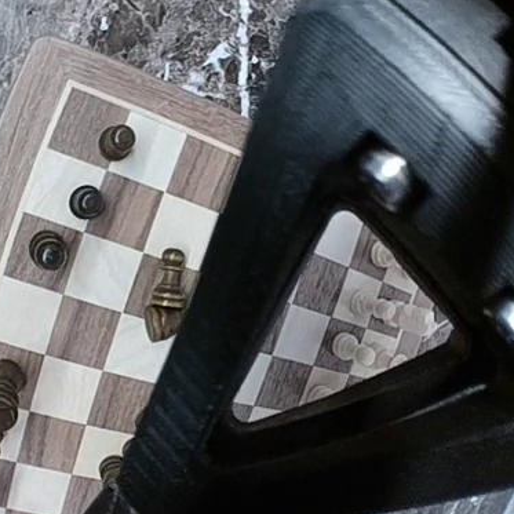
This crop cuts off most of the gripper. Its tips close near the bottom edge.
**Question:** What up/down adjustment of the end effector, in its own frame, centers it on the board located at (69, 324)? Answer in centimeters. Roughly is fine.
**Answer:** down: 3 cm

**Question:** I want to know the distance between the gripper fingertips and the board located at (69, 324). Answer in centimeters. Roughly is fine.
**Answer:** 14 cm

